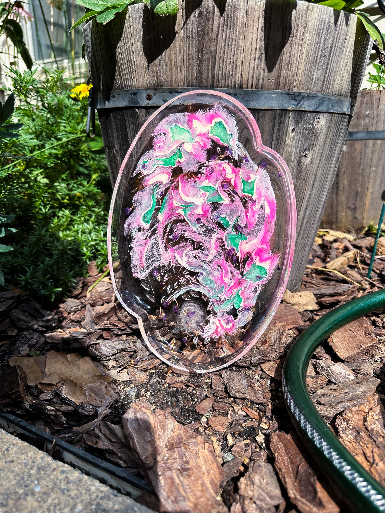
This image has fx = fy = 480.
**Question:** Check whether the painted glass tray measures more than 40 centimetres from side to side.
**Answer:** no

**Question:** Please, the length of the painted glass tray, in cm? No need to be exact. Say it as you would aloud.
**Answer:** twenty-five centimetres

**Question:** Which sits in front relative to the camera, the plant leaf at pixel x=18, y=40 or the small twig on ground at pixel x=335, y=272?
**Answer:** the small twig on ground

